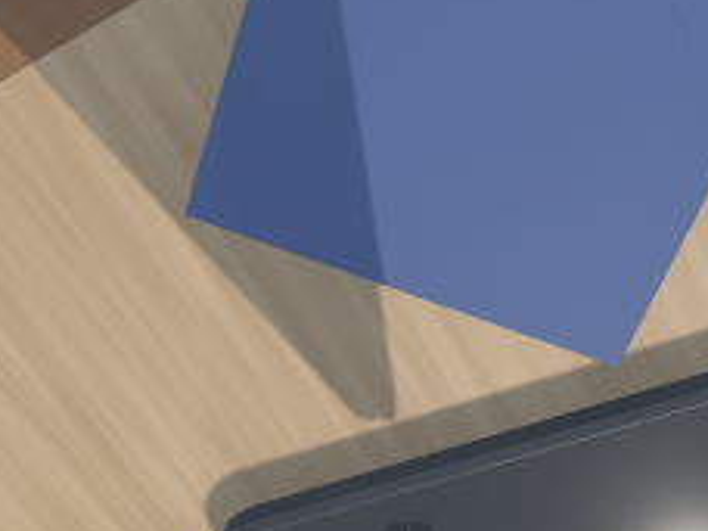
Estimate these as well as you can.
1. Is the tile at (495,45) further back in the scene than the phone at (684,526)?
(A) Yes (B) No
B
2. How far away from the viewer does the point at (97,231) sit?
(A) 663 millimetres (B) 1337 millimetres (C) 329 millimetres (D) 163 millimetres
D
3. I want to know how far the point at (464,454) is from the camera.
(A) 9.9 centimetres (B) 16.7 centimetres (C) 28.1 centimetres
B
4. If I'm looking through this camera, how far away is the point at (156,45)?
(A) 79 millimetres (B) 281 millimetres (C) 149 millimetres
C
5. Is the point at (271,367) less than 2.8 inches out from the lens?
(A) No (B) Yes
A
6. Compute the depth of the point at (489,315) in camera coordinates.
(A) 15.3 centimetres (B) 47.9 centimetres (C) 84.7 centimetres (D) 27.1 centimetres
A
